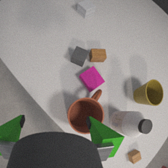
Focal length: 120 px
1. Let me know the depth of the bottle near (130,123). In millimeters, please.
237mm
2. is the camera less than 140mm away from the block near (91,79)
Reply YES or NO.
NO
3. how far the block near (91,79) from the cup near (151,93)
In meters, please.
0.204m
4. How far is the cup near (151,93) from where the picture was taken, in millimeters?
345mm
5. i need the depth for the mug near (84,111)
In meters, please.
0.334m
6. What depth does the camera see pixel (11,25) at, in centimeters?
35.7cm
